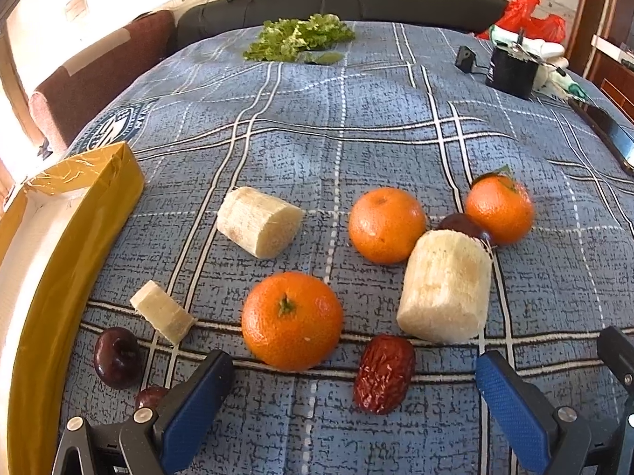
To centre the pale sugarcane chunk in the shot, which way should the camera pan, right or left?
A) left
B) right
-> B
If you read the image row by row starting at the bottom edge, which of the pale sugarcane chunk or the red date comes up first?
A) the red date
B) the pale sugarcane chunk
-> A
